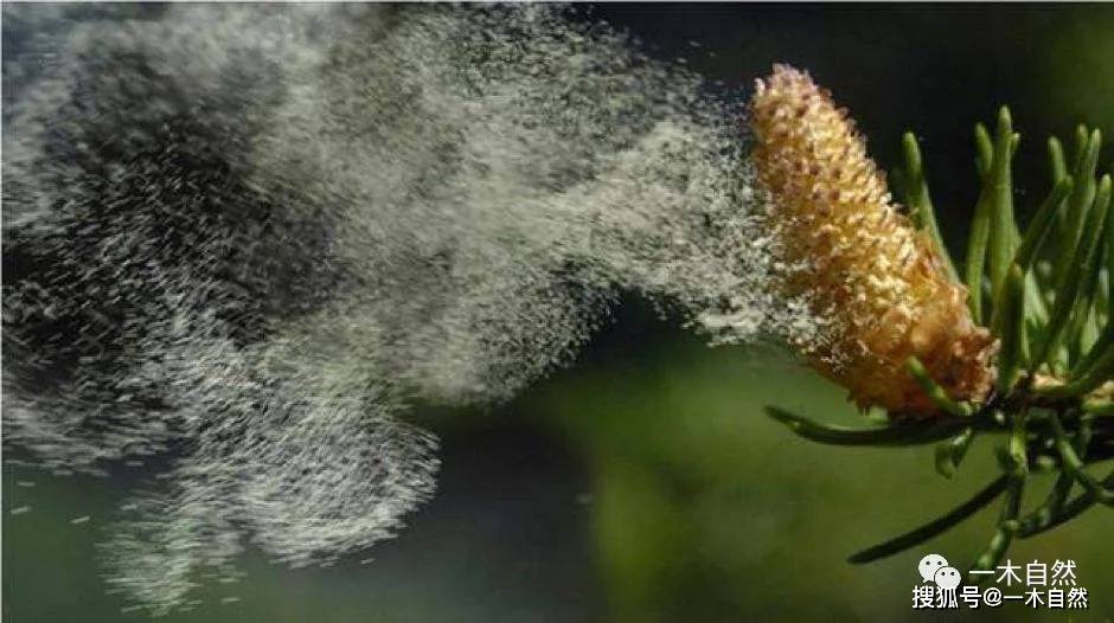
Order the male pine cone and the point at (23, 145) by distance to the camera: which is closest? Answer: Out of the male pine cone and the point at (23, 145), closest to the camera is the male pine cone.
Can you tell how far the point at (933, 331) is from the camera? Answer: Along the camera's viewing axis, the point at (933, 331) is 0.152 metres out.
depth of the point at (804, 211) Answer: Looking through the camera, the point at (804, 211) is about 0.147 metres away.
